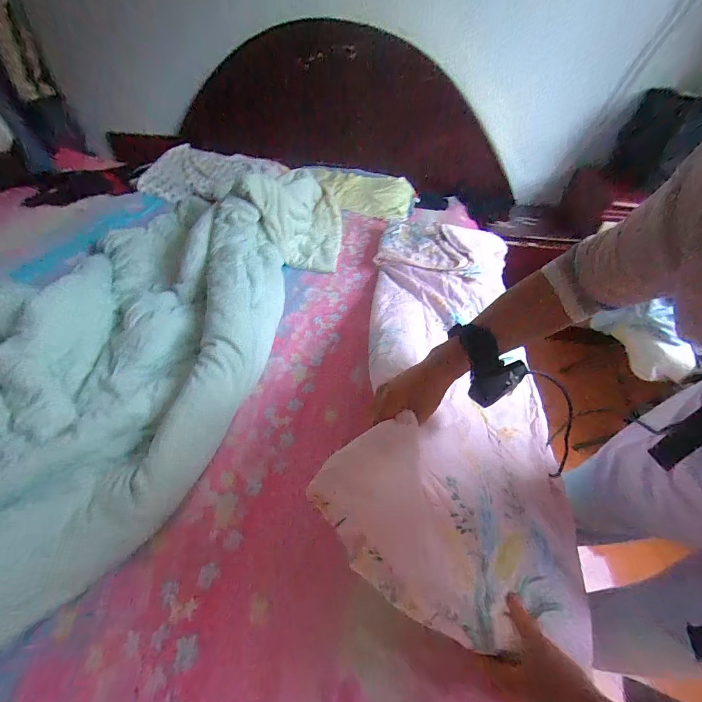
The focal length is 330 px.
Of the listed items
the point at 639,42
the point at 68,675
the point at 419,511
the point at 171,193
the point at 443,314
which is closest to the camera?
the point at 419,511

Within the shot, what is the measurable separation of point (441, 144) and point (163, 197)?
125.7 cm

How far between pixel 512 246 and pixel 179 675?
5.035ft

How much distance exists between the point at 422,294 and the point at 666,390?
2.470 ft

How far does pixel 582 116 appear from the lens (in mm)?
1334

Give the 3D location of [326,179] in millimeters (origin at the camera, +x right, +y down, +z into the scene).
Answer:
(-107, -751, 1431)

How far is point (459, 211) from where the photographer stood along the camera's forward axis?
4.666 feet

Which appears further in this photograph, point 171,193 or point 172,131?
point 172,131

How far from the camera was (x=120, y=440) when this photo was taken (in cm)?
55.3

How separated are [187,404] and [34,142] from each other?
83.30 inches

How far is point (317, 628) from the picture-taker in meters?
0.435

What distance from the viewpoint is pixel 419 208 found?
1.469 meters

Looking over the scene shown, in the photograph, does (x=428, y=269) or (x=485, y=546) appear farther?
(x=428, y=269)

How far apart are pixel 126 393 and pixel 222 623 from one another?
421mm

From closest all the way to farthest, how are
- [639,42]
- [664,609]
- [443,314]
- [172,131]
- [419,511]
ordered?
[419,511] < [664,609] < [443,314] < [639,42] < [172,131]

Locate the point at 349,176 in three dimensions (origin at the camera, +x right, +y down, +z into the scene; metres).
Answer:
(-0.007, -0.811, 1.513)

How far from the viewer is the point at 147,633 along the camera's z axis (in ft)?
1.409

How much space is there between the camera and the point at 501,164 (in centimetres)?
141.4

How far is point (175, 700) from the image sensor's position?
0.383 meters

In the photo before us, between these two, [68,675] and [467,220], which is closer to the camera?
[68,675]

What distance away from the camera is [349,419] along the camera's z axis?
679 millimetres

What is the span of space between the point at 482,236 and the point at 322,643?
1188 mm

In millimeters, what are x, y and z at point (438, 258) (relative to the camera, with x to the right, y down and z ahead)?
(275, -293, 1030)
